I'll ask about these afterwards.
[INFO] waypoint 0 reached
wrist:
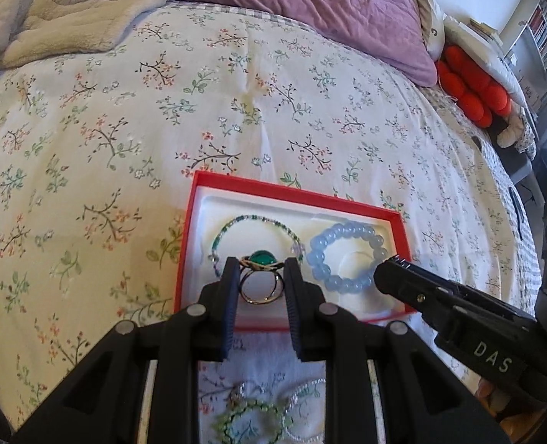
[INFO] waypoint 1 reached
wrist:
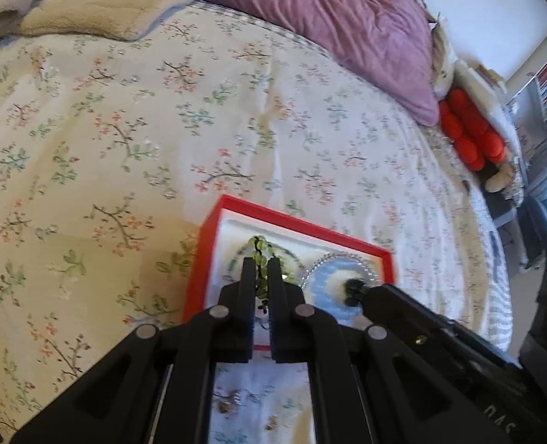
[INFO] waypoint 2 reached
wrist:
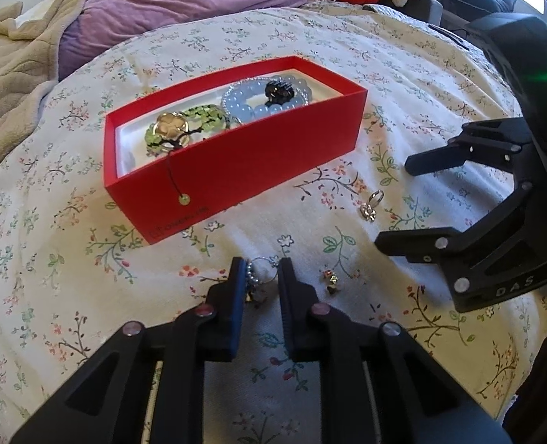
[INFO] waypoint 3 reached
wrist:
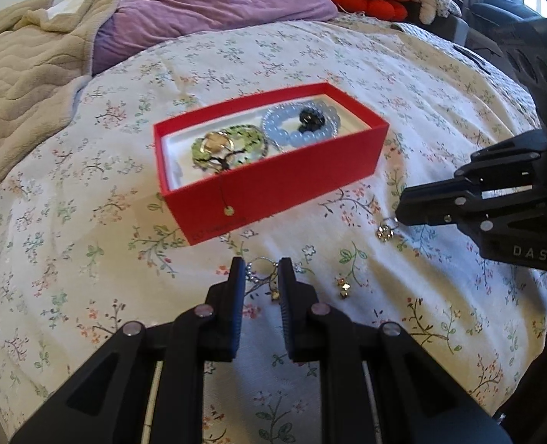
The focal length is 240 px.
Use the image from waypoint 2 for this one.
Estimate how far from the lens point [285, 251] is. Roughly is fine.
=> 140mm.
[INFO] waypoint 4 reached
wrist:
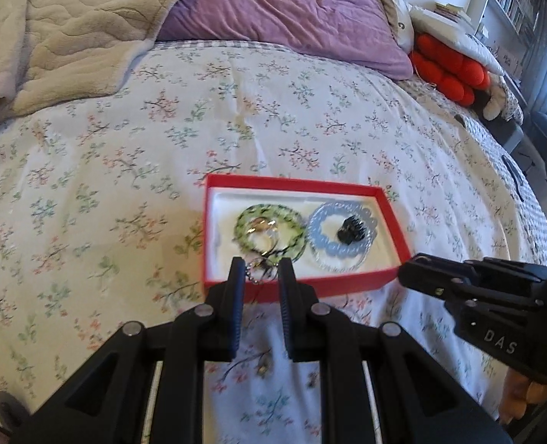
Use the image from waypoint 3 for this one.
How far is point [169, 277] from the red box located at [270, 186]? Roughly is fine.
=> 96mm.
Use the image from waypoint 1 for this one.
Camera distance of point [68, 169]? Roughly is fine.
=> 144mm.
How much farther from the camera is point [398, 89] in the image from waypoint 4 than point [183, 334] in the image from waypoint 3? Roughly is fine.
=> 414mm.
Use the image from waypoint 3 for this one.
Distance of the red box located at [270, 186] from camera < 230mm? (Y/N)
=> Y.
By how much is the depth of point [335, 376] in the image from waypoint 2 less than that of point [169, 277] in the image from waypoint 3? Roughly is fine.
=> 102mm.
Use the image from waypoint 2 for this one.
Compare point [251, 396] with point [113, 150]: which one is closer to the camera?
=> Point [251, 396].
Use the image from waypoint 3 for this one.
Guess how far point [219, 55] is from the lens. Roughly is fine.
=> 323mm.
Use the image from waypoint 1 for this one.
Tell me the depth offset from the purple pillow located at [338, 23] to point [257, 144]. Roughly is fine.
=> -149mm.
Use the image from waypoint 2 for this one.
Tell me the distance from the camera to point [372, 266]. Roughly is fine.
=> 134mm.
